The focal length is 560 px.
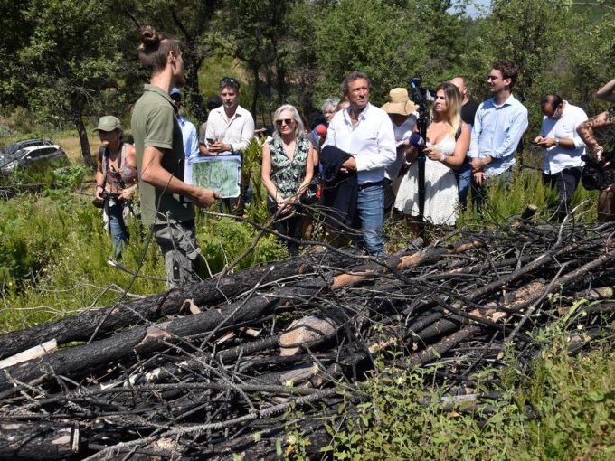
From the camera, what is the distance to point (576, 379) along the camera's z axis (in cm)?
260

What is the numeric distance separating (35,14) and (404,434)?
58.1 feet

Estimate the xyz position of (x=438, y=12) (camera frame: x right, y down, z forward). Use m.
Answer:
(7.82, -13.07, 33.25)

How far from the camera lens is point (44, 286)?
4773mm

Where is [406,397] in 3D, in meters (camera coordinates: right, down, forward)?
(0.45, 0.77, 2.55)

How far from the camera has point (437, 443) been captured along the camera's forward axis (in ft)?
7.55

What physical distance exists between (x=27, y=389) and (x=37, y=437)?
363 millimetres

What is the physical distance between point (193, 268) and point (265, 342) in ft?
3.83

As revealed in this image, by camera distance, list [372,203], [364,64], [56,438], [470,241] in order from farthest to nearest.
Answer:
[364,64] → [372,203] → [470,241] → [56,438]

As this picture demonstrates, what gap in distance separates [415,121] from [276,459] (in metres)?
3.91

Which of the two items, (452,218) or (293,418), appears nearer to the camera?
(293,418)

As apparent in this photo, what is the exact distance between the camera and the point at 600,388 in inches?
95.0

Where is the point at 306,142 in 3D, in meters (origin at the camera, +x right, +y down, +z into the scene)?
(-0.01, -0.79, 4.95)

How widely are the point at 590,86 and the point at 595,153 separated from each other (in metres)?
12.5

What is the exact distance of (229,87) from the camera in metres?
6.16

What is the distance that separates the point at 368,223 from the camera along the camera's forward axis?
4.78 metres

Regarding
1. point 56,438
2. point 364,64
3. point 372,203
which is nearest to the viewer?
point 56,438

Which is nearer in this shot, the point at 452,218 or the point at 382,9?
the point at 452,218

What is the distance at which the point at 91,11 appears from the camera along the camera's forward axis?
17000 millimetres

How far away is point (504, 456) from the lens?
2.27 meters

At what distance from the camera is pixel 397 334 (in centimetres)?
288

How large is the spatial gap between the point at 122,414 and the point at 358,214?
9.51ft
